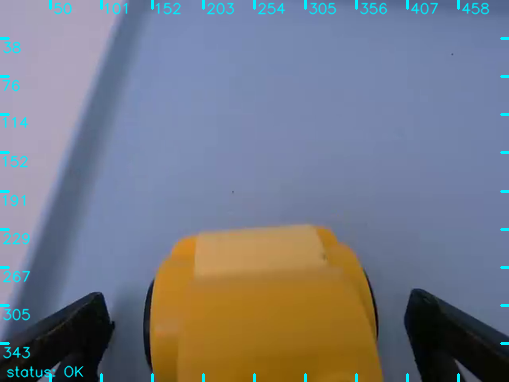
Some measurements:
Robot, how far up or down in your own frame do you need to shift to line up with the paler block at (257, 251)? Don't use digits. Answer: one inch up
